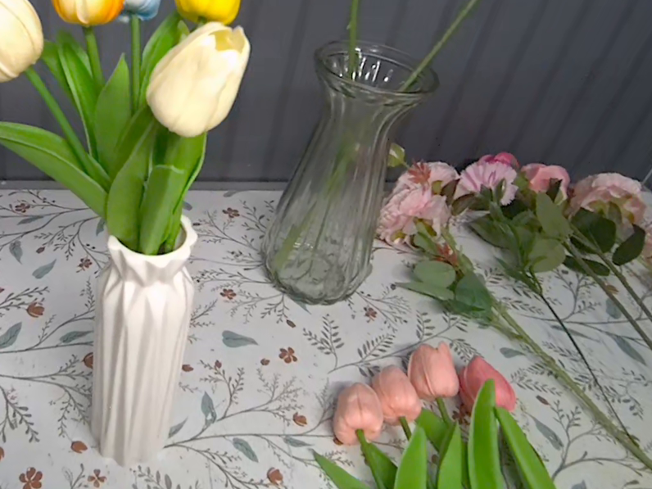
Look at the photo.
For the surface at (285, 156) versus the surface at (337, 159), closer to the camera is the surface at (337, 159).
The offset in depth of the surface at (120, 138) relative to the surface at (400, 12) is -40.3 centimeters.
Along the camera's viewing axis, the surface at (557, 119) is 83.8 centimeters out.
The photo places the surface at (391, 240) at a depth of 66.4 centimeters.
